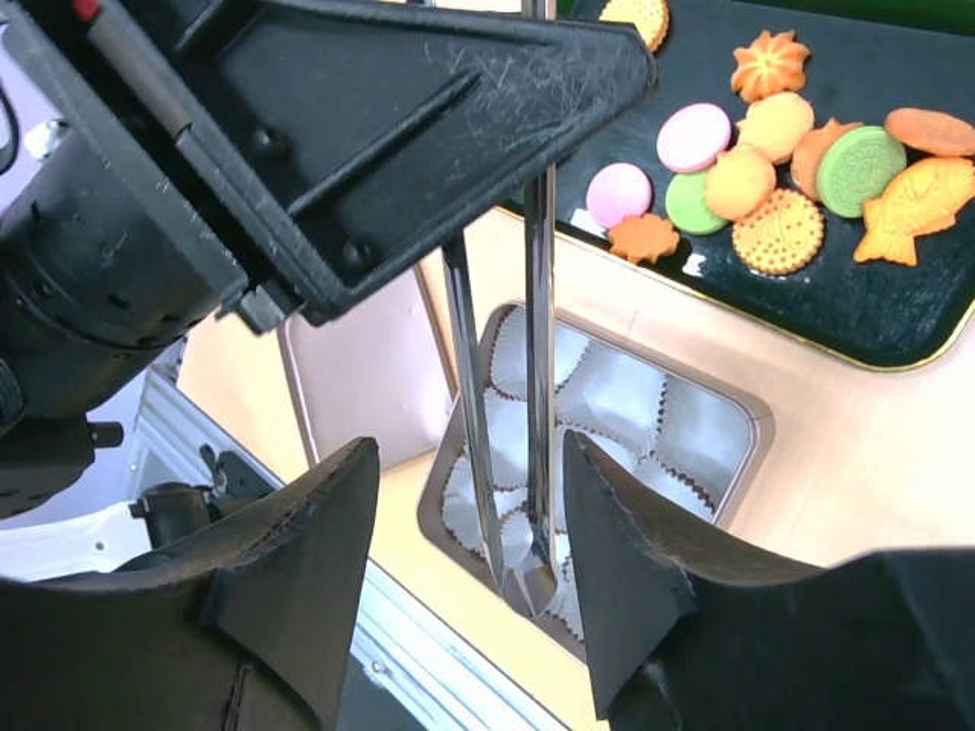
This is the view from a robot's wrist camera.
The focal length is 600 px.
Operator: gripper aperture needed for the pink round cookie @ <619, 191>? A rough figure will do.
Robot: 2in
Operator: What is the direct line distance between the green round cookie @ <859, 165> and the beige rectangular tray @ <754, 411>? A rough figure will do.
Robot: 5in
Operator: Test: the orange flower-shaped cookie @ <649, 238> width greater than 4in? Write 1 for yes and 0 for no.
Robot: 0
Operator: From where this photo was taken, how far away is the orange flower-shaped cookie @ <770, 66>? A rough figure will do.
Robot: 13in
